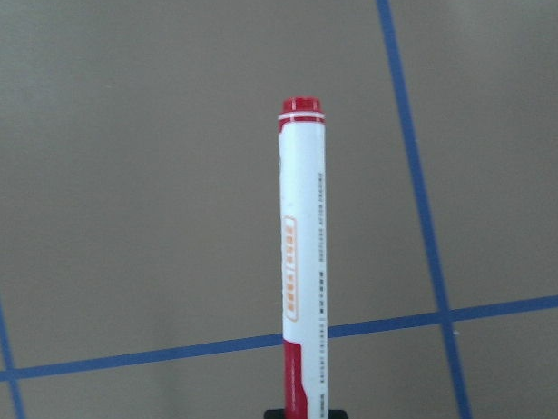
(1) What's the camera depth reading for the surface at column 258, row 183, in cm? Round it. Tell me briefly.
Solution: Approximately 35 centimeters.
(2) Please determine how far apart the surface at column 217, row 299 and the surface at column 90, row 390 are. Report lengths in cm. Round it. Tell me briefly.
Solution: Somewhere around 14 centimeters.
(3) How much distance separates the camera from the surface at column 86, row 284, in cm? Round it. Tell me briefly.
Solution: The surface at column 86, row 284 sits about 37 centimeters away.
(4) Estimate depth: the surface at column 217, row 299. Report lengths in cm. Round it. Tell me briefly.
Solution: It's 36 centimeters away.
